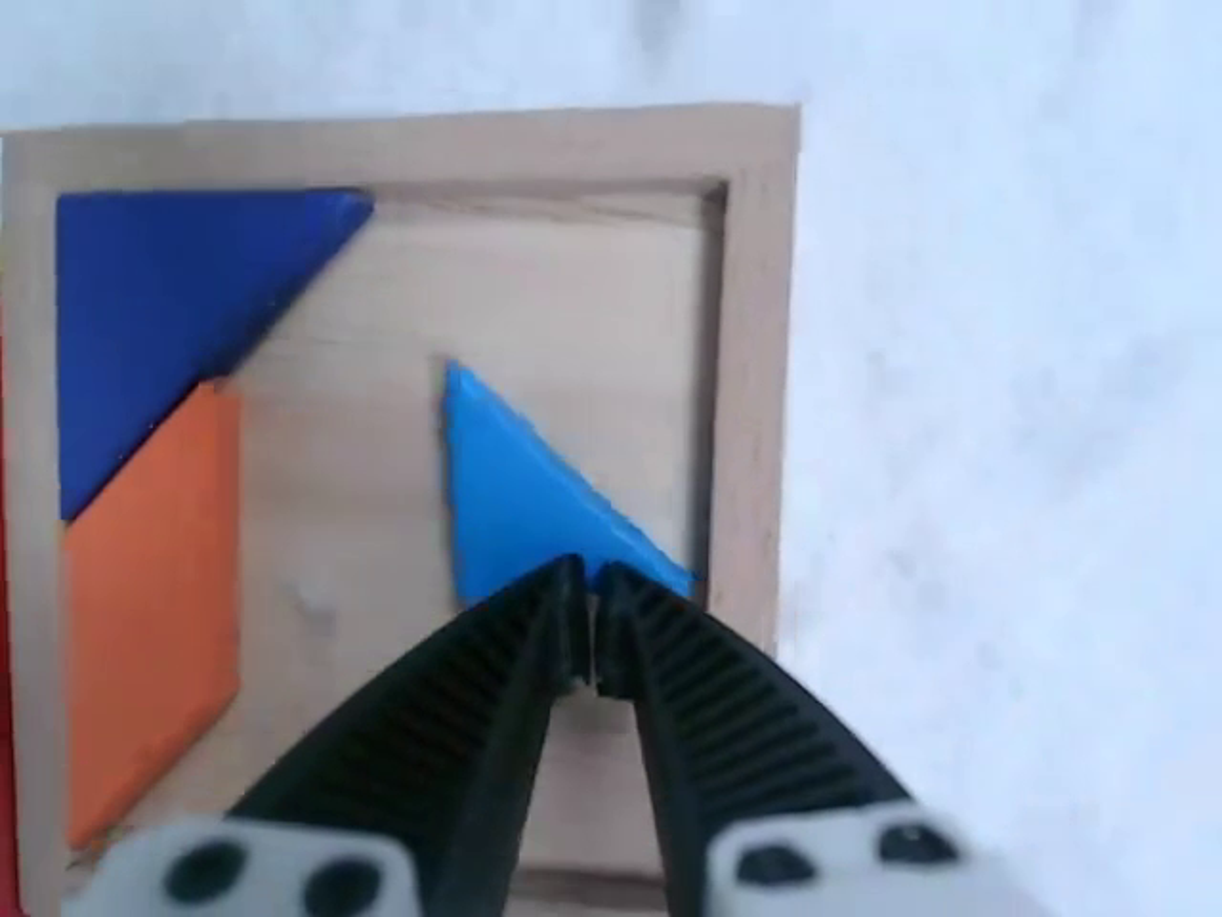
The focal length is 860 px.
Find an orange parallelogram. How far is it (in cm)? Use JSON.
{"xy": [144, 612], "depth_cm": 13.7}
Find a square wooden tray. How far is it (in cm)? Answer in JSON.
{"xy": [755, 383], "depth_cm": 12.7}
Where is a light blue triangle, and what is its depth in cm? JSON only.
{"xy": [518, 488], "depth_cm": 13.2}
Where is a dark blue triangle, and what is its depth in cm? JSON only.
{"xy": [174, 295], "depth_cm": 13.4}
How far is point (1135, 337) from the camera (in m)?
0.124
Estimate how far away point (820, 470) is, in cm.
13.0
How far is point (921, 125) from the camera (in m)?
0.125
